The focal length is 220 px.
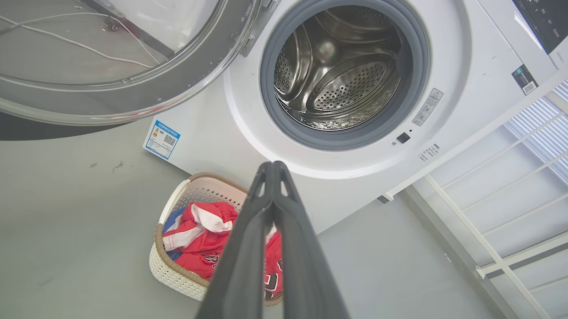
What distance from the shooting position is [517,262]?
4.775ft

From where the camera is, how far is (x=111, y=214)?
1.583 ft

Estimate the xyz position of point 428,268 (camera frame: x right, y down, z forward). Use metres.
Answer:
(0.832, 0.652, 1.209)

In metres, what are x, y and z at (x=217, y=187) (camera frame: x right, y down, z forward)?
(-0.164, 0.084, 0.552)

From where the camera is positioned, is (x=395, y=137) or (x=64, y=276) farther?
(x=395, y=137)

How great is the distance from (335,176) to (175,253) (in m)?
0.420

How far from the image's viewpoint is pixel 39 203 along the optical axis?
1.356ft

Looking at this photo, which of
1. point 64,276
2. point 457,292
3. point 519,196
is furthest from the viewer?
point 519,196

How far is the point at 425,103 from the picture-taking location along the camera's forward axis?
465 millimetres

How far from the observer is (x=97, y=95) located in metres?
0.252

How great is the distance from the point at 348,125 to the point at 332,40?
376 mm

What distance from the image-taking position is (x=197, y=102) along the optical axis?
1.643 ft

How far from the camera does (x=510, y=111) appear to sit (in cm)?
43.1

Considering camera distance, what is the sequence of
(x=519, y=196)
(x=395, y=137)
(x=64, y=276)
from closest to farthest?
(x=64, y=276), (x=395, y=137), (x=519, y=196)

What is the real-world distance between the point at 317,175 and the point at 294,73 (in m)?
0.434

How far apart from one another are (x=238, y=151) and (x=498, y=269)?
217.3cm

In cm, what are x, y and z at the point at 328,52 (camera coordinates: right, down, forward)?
(16.5, -36.7, 77.5)

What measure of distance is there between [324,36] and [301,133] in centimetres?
42.3

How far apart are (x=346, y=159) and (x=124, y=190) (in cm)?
56.5

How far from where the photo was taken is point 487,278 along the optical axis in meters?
1.590

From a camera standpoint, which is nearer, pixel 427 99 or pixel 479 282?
pixel 427 99

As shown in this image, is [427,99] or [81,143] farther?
[81,143]

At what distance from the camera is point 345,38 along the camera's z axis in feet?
2.431
